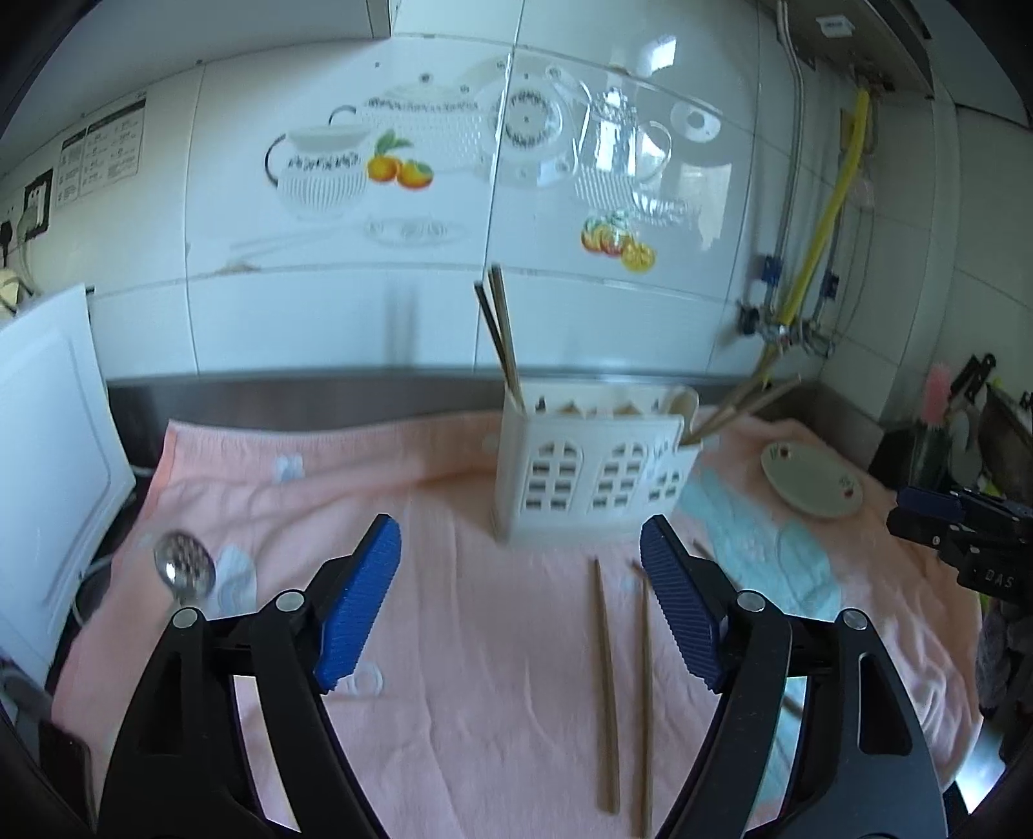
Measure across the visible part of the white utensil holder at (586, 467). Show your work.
Actual span ≈ 15.2 cm
Edges: (594, 540), (599, 382)
Span in pixels = √((599 - 594)² + (540 - 382)²) = 158 px
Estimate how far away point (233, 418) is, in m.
0.355
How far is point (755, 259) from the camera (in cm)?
45.4
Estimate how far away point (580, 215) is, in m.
0.377
